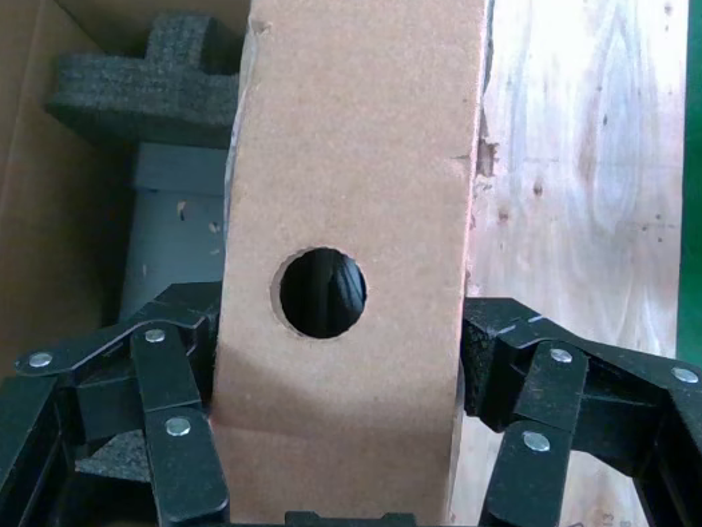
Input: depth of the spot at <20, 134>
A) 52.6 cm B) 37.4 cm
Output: B) 37.4 cm
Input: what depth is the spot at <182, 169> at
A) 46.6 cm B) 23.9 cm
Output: A) 46.6 cm
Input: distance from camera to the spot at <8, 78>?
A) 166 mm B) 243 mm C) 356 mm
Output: C) 356 mm
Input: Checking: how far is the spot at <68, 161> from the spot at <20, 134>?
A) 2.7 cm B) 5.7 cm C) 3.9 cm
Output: B) 5.7 cm
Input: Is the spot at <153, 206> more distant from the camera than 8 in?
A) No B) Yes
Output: B) Yes
